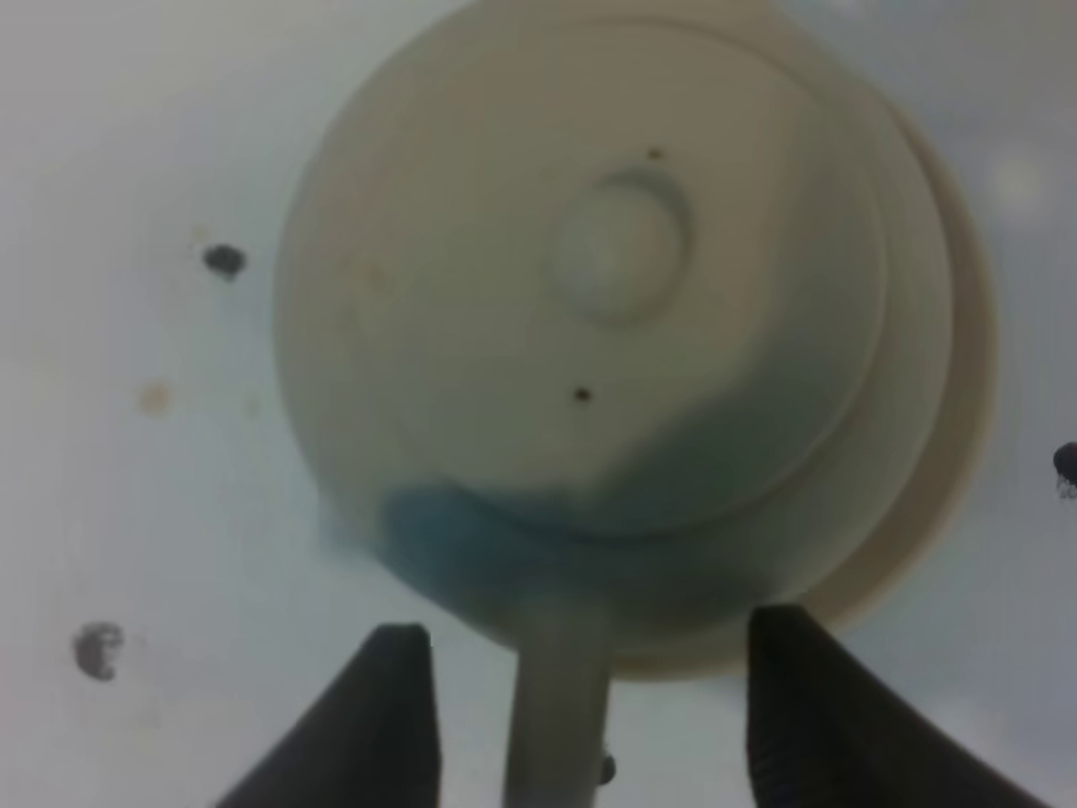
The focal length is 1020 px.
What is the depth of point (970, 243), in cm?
16.9
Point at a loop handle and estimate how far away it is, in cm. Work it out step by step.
Location: (561, 697)
Opposite edges: (516, 702), (605, 710)
Apparent size = sqrt((605 - 516)**2 + (710 - 702)**2) = 89 px
Actual size ~ 1.0 cm
Distance from the camera = focal length * actual size / apparent size = 1020 * 1.0 / 89 = 11.5 cm
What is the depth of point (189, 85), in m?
0.18
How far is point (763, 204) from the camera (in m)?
0.11
